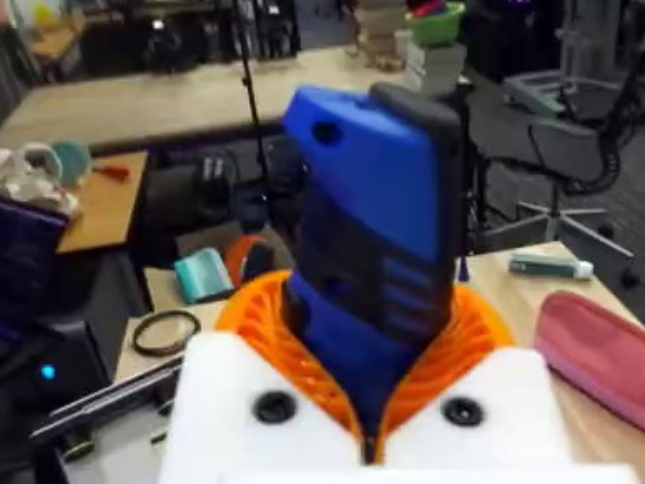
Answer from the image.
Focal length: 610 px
Along the viewing direction, how far away is the surface at [55, 67]? Roughly is fine.
approximately 3.6 meters
What's the depth of the surface at [64, 74] in this frame? Roughly is fine.
approximately 3.8 meters
Estimate the camera's range to the surface at [383, 17]. Roughly is fine.
approximately 2.6 meters
Work out how far the surface at [145, 461] is from the surface at [148, 15]. Roughly is fine.
approximately 3.8 meters
For this image, determine the depth of the surface at [148, 15]. Roughly is fine.
approximately 3.7 meters
